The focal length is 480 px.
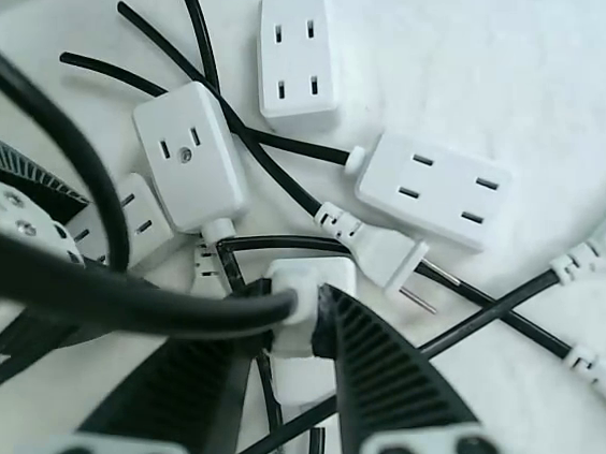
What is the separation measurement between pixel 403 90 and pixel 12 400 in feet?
0.657

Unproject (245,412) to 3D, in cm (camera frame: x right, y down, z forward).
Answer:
(-2.1, 6.9, 17.9)

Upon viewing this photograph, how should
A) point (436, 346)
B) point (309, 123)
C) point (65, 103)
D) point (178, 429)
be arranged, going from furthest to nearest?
point (65, 103) → point (309, 123) → point (436, 346) → point (178, 429)

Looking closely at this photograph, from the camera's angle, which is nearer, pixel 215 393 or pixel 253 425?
pixel 215 393

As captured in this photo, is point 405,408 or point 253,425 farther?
point 253,425

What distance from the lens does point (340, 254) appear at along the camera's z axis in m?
0.180

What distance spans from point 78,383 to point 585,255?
19.5 centimetres

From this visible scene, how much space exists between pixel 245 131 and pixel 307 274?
8.2cm

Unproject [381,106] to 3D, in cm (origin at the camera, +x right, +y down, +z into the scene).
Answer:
(3.1, -4.7, 18.8)

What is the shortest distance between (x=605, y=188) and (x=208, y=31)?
0.544 ft

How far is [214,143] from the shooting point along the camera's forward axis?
0.172 meters

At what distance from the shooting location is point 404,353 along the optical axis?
103 millimetres

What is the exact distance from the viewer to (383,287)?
165mm

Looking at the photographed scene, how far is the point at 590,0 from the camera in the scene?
17.8cm

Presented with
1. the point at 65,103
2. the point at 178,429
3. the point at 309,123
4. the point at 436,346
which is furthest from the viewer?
the point at 65,103

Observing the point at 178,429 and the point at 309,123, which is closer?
the point at 178,429

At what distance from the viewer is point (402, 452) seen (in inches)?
2.94

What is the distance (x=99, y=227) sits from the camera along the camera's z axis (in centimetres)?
18.5

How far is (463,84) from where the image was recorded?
183 mm

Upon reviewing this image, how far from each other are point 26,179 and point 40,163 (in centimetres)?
5.4

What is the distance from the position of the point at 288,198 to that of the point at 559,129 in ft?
0.335

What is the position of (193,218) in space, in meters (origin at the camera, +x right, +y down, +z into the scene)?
(-0.038, -0.003, 0.172)

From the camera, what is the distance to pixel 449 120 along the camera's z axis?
0.182m
